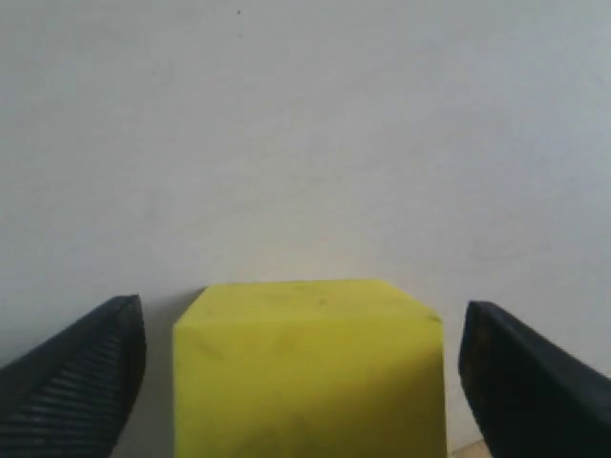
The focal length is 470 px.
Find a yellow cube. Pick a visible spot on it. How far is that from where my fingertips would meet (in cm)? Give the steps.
Where the fingertips would meet: at (310, 332), depth ≈ 12.0 cm
Yellow cube: at (300, 369), depth ≈ 10.0 cm
Forward = object depth - fingertip depth = 10.0 - 12.0 = -2.0 cm
Right of the fingertips ≈ -0.2 cm
Down from the fingertips ≈ 0.2 cm
Distance = √(forward² + right² + down²) = √((-2.0)² + (-0.2)² + 0.2²) = 2.0 cm
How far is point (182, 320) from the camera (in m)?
0.10
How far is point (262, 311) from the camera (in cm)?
11.1
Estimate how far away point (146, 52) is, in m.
0.16
